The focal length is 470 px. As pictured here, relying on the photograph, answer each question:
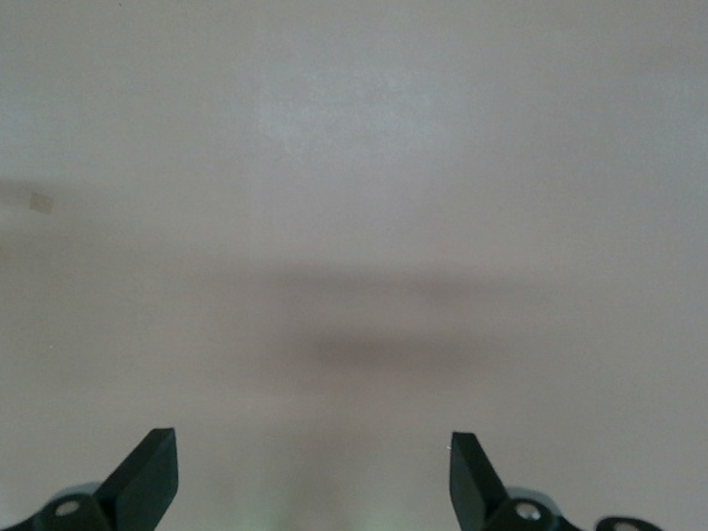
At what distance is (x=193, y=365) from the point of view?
62.5 centimetres

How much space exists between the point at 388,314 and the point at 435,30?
34.4cm

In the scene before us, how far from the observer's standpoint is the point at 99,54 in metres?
0.553

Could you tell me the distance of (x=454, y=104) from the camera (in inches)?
21.75

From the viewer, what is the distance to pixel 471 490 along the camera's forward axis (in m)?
0.122

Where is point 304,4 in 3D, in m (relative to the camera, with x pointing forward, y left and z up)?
(0.536, 0.058, 0.301)

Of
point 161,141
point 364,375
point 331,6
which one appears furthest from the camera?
point 364,375

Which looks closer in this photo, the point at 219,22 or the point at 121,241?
the point at 219,22

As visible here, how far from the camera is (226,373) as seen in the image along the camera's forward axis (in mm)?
626

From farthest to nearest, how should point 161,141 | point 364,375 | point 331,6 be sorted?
point 364,375 > point 161,141 > point 331,6

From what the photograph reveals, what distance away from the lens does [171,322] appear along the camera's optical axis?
2.015 ft

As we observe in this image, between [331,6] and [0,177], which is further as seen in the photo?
[0,177]

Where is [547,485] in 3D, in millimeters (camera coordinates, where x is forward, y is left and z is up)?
(644, -270, -308)

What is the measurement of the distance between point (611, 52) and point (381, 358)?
45.7 centimetres

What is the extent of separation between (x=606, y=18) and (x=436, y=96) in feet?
0.679

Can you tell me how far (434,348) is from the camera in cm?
61.1

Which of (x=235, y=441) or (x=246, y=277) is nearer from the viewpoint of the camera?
(x=246, y=277)

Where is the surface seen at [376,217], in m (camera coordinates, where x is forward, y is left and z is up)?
(0.581, -0.027, 0.059)

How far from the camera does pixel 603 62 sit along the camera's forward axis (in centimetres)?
53.9

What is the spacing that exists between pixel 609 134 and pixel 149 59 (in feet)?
1.820

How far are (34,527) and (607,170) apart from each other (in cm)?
62.0

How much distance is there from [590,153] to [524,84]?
115 mm

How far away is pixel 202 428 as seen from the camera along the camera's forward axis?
642 millimetres
